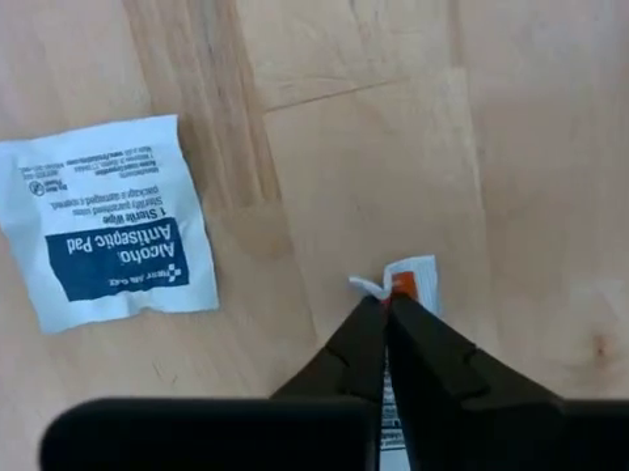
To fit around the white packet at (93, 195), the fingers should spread 5 cm.
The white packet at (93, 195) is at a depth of 10 cm.
